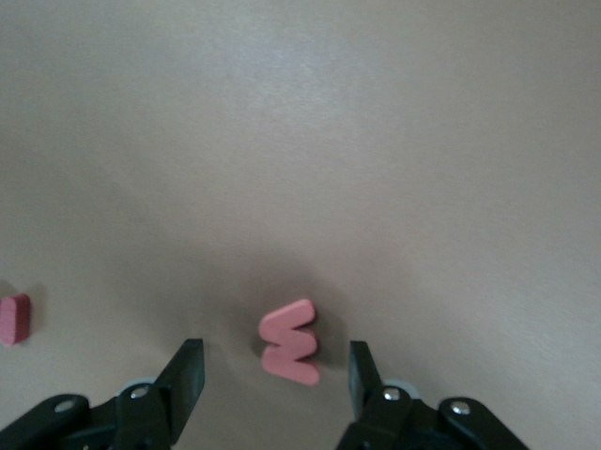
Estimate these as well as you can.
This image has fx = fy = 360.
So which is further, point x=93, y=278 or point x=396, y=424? Point x=93, y=278
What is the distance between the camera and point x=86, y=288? 6 in
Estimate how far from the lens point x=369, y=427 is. 4 in
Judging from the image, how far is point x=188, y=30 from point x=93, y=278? 5 in
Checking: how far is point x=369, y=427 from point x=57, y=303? 6 in
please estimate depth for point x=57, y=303 7 in
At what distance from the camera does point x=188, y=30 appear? 6 in
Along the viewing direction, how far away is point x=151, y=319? 6 in
